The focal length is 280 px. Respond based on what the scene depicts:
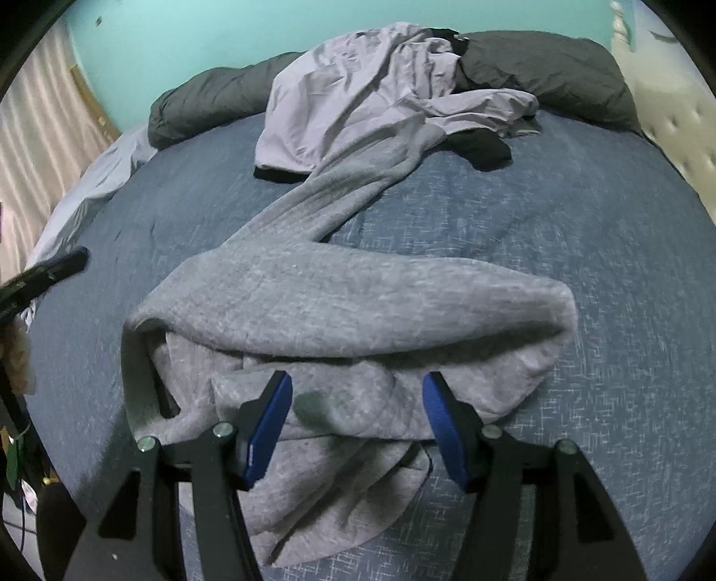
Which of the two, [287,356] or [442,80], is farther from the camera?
[442,80]

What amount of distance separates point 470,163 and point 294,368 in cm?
41.0

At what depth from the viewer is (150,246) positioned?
417mm

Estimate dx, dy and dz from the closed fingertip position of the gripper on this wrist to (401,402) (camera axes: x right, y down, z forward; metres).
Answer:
(0.024, 0.015, 0.015)

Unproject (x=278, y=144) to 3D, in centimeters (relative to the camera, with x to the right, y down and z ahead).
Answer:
(-13.3, -28.0, 39.7)

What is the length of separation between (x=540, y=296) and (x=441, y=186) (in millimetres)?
306

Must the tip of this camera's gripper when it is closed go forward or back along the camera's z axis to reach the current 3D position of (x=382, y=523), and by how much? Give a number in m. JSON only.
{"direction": "forward", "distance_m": 0.026}

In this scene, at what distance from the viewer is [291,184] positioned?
0.413 m

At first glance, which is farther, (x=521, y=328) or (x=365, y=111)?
(x=365, y=111)

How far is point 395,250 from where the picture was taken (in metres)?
0.292

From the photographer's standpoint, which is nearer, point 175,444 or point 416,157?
point 175,444

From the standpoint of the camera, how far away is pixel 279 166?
0.395 meters

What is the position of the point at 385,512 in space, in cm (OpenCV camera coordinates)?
(2.1, 14.8, 16.0)

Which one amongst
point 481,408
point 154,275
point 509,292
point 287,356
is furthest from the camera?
point 154,275

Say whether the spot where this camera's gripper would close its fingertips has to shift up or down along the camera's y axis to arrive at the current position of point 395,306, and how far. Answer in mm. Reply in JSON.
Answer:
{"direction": "up", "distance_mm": 37}

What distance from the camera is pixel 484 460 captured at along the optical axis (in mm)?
65

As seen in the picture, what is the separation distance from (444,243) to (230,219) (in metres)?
0.322

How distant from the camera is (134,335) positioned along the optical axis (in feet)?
0.630

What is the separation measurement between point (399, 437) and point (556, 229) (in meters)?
0.313

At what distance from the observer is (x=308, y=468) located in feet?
0.443

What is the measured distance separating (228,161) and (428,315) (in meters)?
0.650

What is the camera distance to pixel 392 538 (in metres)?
0.150

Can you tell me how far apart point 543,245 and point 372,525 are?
328 millimetres

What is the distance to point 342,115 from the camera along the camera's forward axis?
1.279ft

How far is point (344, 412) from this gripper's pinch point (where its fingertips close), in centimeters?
2.1

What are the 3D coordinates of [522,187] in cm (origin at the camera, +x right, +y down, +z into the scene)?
(24.3, -17.7, 32.3)

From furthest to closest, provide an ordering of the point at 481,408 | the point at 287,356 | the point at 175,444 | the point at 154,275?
the point at 154,275 > the point at 287,356 > the point at 481,408 > the point at 175,444
